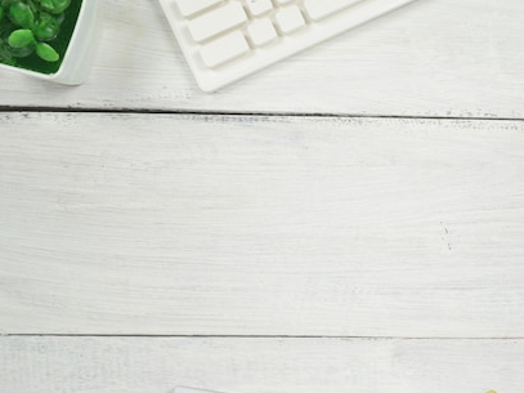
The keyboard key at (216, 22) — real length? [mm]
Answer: Estimated 38 millimeters.
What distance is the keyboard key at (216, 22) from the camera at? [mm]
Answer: Looks like 775 millimeters.
